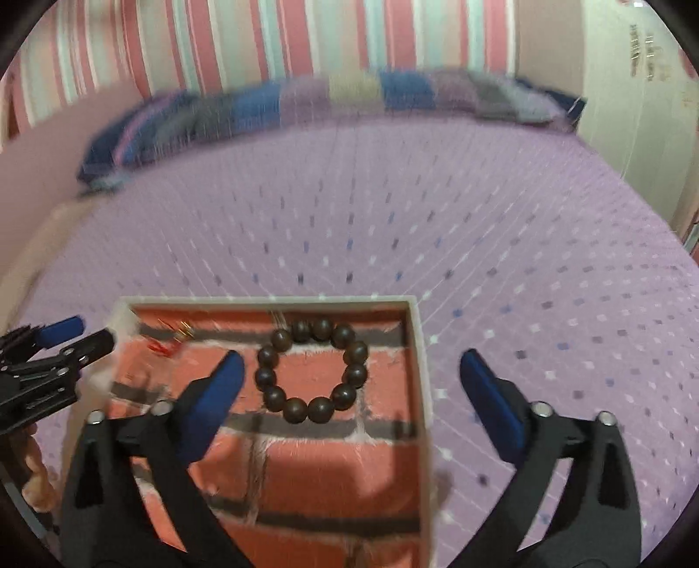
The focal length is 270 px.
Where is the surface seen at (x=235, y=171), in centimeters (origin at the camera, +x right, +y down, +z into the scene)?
(-25.4, -23.7, 53.3)

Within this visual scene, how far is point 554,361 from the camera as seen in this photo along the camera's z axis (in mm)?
188

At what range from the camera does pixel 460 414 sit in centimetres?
17.6

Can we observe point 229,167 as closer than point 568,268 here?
No

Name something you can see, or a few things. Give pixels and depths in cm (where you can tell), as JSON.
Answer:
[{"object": "charm", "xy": [172, 344], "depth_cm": 23.6}, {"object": "box", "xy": [270, 303], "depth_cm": 23.4}, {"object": "bracelet", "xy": [312, 372]}]

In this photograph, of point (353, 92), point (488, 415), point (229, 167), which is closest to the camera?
point (488, 415)

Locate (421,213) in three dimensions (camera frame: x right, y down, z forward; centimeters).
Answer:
(9.9, -8.8, 35.2)

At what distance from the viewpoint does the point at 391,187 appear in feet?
1.333

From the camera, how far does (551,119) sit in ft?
2.175

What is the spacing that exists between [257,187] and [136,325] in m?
0.315

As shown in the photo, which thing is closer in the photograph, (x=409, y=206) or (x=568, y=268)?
(x=568, y=268)

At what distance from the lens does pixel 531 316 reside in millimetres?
225

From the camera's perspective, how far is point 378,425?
7.05 inches

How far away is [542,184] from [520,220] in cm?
17.8

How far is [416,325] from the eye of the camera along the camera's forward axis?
0.667ft

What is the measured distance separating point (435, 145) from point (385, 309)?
0.473 meters

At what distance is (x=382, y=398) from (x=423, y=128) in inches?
27.26

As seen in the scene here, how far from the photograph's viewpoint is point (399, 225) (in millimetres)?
338
